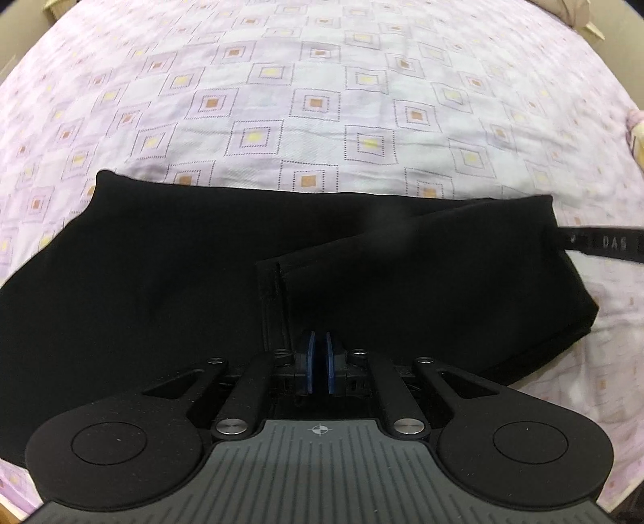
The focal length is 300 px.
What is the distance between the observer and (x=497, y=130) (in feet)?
0.752

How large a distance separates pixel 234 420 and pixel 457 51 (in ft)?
1.357

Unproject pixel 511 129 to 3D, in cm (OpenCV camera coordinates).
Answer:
(20.4, -15.0, 23.5)

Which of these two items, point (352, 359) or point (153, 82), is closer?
point (352, 359)

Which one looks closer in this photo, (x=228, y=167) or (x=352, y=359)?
(x=352, y=359)

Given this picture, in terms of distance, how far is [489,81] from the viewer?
0.829 ft

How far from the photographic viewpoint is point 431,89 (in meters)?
0.230

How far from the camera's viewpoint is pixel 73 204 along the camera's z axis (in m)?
0.184

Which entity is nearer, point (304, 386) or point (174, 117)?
point (304, 386)

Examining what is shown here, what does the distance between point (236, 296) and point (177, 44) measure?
303 mm

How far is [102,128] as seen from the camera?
203 mm

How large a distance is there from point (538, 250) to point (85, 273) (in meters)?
0.356

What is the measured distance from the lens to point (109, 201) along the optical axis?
7.25 inches

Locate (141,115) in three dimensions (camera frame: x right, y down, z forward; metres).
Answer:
(-0.155, -0.141, 0.206)

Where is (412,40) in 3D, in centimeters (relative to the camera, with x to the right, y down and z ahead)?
(11.4, -27.2, 25.7)

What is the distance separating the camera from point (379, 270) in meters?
0.180

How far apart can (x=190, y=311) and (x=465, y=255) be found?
0.184 meters

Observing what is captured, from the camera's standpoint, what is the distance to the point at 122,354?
16.5cm

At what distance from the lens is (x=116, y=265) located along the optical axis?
0.180 metres

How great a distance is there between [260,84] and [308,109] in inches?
2.11

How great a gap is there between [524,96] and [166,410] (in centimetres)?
44.5
